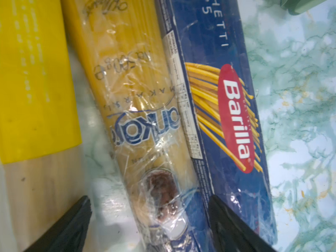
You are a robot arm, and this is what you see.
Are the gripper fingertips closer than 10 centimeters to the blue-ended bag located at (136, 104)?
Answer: yes
